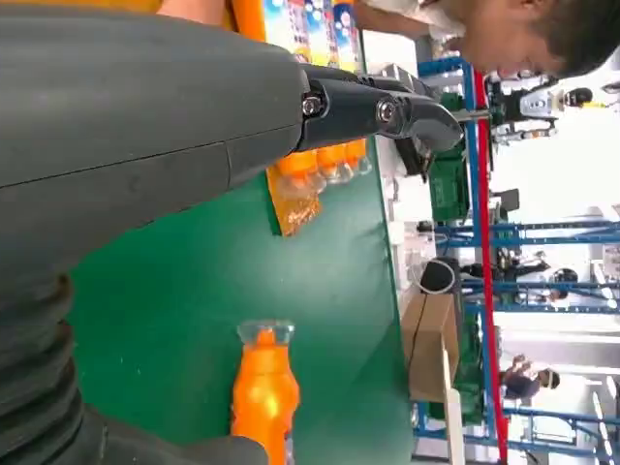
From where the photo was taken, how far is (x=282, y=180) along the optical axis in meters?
0.563

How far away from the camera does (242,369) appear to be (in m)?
0.450

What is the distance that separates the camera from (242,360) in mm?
455

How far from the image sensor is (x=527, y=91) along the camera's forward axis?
350.3 centimetres

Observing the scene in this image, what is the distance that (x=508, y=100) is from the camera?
3.564m
